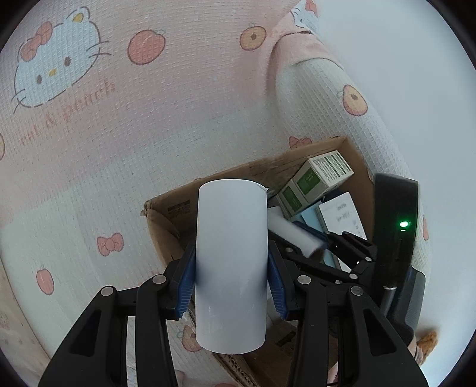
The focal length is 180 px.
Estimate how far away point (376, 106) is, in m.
0.249
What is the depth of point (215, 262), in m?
0.091
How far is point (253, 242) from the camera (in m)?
0.096
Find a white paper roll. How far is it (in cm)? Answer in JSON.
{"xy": [231, 262], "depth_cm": 9.0}
